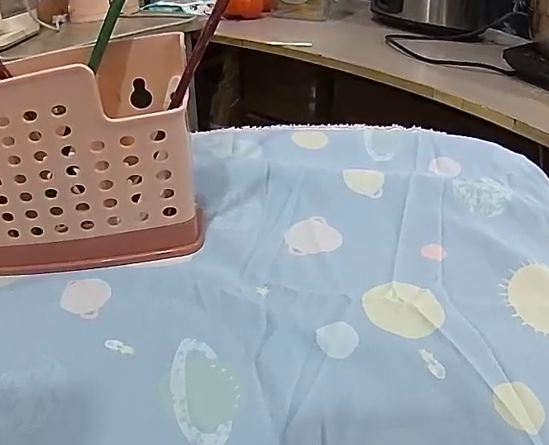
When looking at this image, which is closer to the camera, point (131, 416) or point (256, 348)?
point (131, 416)

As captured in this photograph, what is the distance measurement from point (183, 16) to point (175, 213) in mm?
694

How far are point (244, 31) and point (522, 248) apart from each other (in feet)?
2.30

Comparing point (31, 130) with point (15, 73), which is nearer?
point (31, 130)

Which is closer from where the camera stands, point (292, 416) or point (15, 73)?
point (292, 416)

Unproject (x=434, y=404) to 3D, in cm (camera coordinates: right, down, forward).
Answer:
(8.5, 9.0, 24.5)

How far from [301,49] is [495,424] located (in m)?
0.67

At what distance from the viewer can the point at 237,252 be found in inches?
14.08

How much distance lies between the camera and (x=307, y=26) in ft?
3.12

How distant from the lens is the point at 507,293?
0.32 m

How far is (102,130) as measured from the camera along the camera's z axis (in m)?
0.30

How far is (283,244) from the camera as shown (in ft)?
1.19

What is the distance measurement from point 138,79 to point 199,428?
24.0 cm

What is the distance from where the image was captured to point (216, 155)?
0.46 m

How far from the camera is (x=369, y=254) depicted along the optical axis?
0.35m

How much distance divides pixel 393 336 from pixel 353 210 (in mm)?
134

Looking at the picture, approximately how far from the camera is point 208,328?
29.4 cm

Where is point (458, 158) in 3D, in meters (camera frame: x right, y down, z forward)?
(0.171, -0.066, 0.459)

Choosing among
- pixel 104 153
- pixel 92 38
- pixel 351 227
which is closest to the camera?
pixel 104 153

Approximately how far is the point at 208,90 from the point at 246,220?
2.492 ft

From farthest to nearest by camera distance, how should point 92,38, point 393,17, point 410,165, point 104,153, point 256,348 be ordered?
point 393,17 → point 92,38 → point 410,165 → point 104,153 → point 256,348

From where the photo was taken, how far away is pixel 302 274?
0.33 meters

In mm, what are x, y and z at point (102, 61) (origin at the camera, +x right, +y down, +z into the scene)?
(-115, -118, 334)
